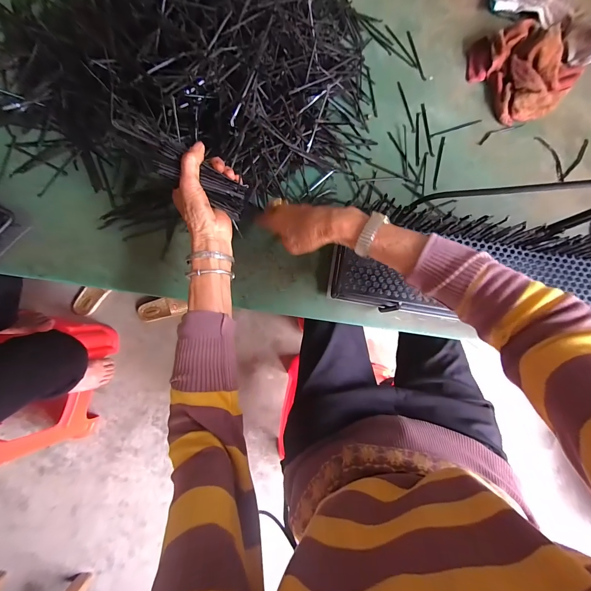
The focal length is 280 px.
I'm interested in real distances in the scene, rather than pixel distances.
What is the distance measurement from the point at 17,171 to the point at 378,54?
681 millimetres

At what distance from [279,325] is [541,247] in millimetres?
793

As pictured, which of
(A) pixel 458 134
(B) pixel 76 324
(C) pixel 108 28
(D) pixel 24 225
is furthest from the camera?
(B) pixel 76 324

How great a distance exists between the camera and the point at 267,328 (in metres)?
1.05

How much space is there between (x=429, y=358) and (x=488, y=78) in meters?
0.56

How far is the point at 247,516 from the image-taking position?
0.877 ft

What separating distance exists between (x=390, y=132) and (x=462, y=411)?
530mm

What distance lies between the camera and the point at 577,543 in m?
0.32

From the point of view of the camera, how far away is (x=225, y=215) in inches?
15.06

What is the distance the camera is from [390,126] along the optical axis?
20.77 inches

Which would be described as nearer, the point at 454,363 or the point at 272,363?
the point at 454,363

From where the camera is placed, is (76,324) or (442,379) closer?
(442,379)

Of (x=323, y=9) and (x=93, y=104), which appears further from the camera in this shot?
(x=323, y=9)

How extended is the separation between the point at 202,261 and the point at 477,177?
0.52 m

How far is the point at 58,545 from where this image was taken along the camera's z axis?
0.95 metres

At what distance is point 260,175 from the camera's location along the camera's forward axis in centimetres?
48.1

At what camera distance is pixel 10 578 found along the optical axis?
0.94m

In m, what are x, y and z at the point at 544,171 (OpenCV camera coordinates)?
(0.470, -0.234, 0.529)

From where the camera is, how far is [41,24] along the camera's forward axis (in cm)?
45.7

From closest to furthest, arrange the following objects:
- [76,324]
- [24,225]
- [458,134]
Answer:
[24,225], [458,134], [76,324]

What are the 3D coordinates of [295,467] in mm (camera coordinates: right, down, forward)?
(0, 274, 447)

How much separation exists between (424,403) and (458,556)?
32.9 centimetres

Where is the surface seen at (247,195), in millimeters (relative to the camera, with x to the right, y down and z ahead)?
(-85, -175, 492)
